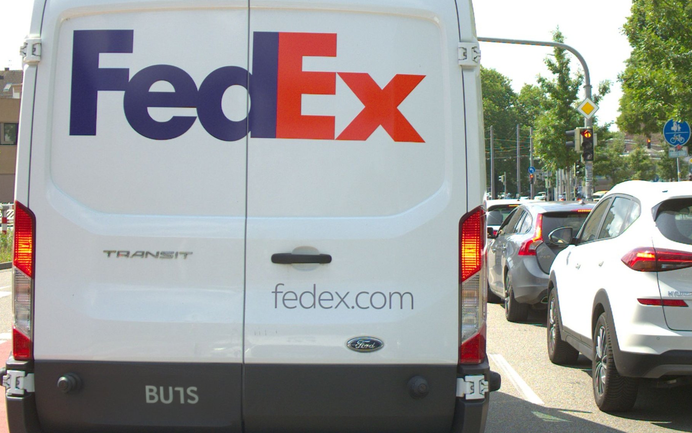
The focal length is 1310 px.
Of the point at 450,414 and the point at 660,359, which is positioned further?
the point at 660,359

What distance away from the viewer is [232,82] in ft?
17.0

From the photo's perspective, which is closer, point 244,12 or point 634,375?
point 244,12

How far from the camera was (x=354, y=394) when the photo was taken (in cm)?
510

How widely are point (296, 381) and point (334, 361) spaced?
174mm

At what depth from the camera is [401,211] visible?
5.21m

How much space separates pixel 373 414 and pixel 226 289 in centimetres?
76

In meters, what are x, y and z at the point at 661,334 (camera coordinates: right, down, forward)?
(2.06, 0.77, 8.56)

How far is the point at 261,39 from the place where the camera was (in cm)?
522

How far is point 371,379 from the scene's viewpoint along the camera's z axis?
16.7 feet

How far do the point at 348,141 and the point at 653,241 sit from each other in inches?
167

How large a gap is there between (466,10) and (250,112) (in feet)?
3.13

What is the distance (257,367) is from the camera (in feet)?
16.8

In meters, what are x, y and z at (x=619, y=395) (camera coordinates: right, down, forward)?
(1.88, 1.22, 9.02)

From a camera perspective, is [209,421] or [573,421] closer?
[209,421]

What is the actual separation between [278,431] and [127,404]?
61 centimetres

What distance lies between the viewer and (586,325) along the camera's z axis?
35.0 feet

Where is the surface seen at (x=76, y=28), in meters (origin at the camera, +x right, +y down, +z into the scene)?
(-1.08, -0.75, 5.26)

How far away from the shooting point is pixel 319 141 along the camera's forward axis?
5170 mm

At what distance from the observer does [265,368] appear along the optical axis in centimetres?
510

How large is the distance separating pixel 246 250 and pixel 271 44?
0.82m
